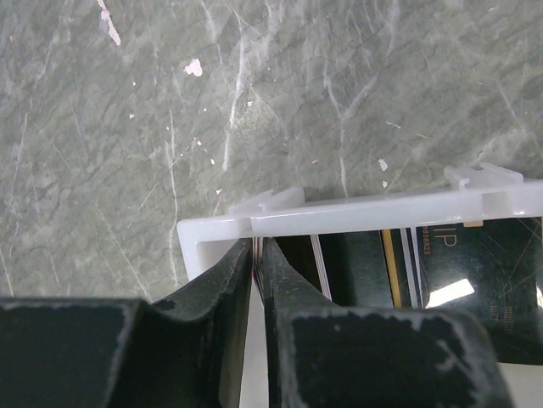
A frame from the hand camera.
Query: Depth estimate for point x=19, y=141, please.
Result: 29.6 centimeters
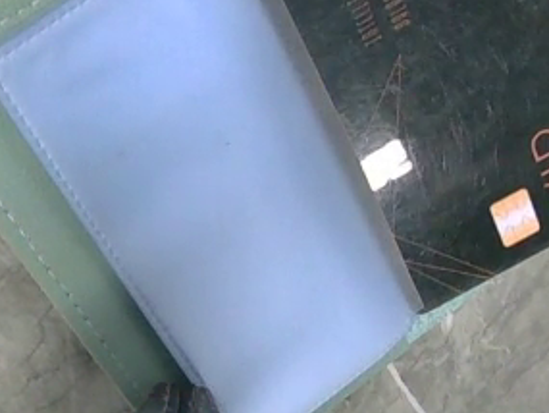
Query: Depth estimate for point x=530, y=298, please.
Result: 18.8 centimeters
